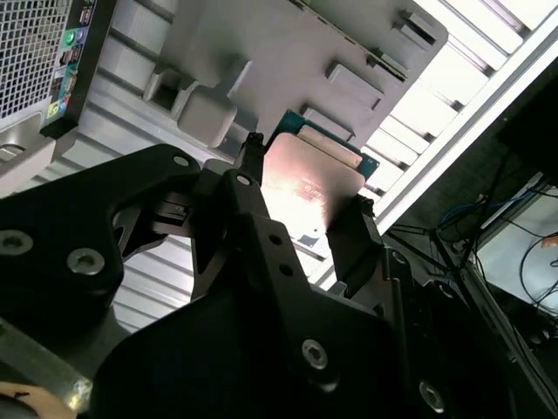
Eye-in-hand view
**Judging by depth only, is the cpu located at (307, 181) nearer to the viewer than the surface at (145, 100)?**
yep

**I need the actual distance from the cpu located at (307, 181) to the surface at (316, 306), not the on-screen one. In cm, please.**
approx. 7.7 centimetres

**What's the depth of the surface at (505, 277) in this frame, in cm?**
approx. 141.8 centimetres

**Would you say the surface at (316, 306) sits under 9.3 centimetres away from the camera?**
yep

